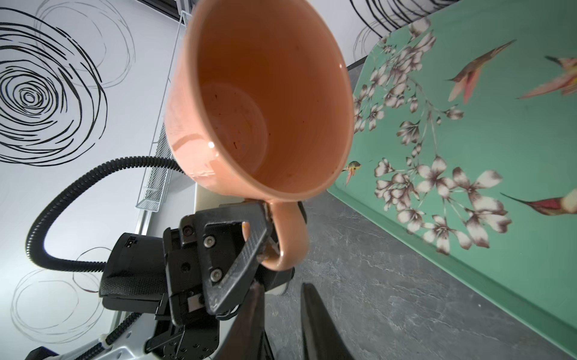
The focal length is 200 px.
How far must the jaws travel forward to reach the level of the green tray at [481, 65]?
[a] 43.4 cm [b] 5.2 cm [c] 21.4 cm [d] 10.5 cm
[c]
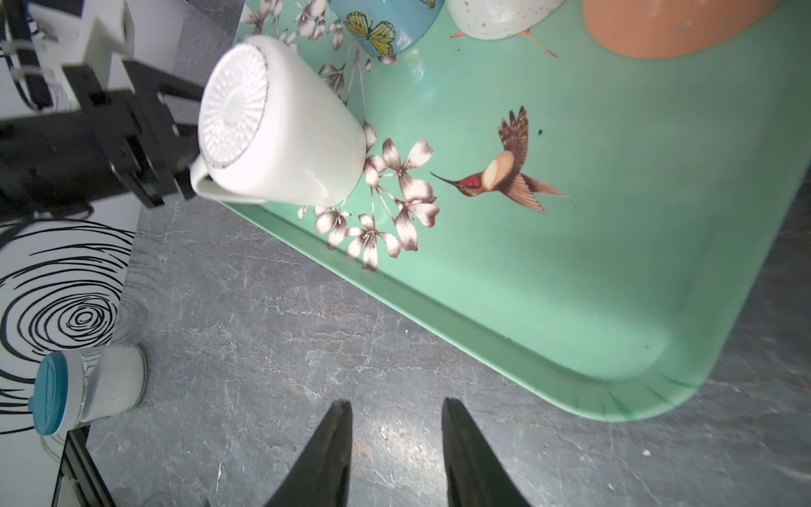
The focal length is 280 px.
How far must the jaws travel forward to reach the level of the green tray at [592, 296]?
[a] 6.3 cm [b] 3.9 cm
[a]
